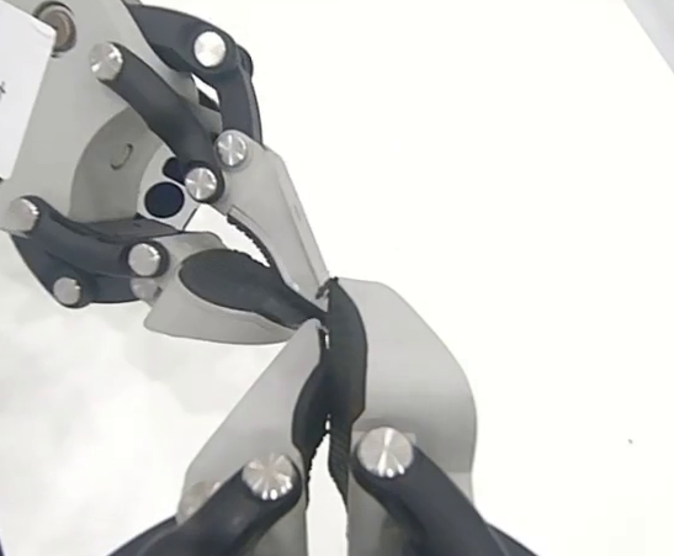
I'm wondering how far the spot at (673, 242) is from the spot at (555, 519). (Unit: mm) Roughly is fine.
~233 millimeters
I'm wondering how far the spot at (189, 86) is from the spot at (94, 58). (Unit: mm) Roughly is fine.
~26 millimeters
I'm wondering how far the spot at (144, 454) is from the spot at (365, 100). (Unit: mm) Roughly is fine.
~287 millimeters
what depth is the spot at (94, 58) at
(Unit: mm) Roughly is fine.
~132 millimeters
